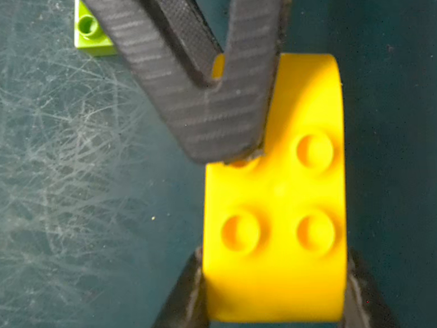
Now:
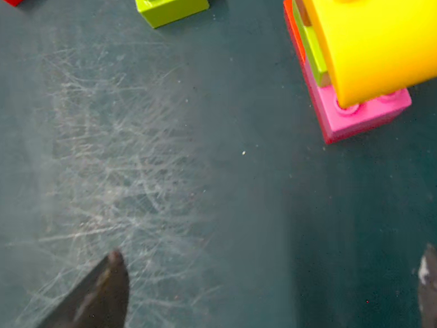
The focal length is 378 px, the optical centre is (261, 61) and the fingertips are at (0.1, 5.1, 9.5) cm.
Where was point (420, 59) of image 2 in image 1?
[302, 308]
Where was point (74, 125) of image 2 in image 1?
out of view
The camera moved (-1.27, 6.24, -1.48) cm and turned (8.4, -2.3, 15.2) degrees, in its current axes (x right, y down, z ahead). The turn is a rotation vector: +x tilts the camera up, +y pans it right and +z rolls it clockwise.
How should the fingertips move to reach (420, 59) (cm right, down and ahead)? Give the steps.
In image 1: (302, 308)
Lens distortion: small
Without the rotation = (302, 308) rotated by (-8.4, 2.3, -15.2) degrees = (402, 373)
Parallax in y = 373 − 59 = 314 px
Pixels from centre = 373 − 61 = 312 px
Depth = (focal length × move down − pixels from centre × move ahead) / parallax = (378 × 6.24 − 312 × (-1.48)) / 314 = (2358.72 − (-461.76)) / 314 = 2820.48 / 314 = 9.0 cm
Right of the camera = (x − centre x) × depth / focal length = (420 − 261) × 9.0 / 378 = 3.8 cm
Down from the camera = (y − centre y) × depth / focal length = (59 − 61) × 9.0 / 378 = 0.0 cm
From the fingertips = (right, down, depth) − fingertips = (3.8, 0.0, 9.0) − (0.1, 5.1, 9.5) = (3.7, -5.1, -0.5) cm
If I closed now, would that point be between the fingertips? no
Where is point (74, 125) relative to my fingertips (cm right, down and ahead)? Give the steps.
In image 1: out of view, so can't triangulate
Estimated depth ≈ 18.9 cm
Right of the camera ≈ -9.4 cm
Down from the camera ≈ 3.0 cm
From the fingertips = (right, down, depth) − fingertips = (-9.4, 3.0, 18.9) − (0.1, 5.1, 9.5) = (-9.5, -2.1, 9.4) cm
If I closed now, would that point be between the fingertips? no
